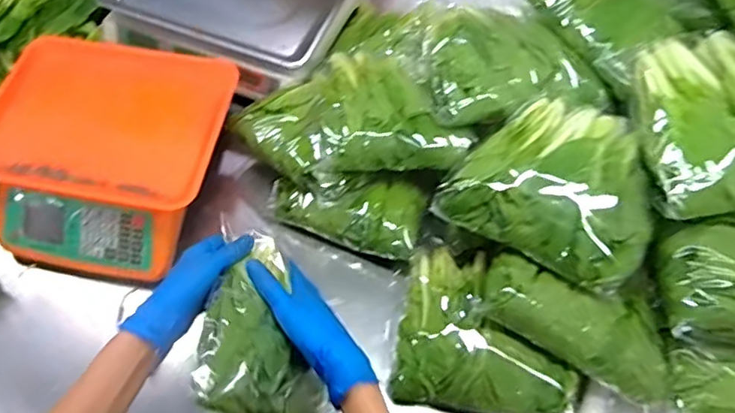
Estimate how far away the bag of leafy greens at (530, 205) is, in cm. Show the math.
Edges: (451, 172), (641, 265)
Real span ≈ 22.9 cm
Span in the image = √((641 − 451)² + (265 − 172)²) = 212 px
Focal length ≈ 580 px
Distance = focal length × real span / span in the image = 580 × 22.9 / 212 = 62.7 cm
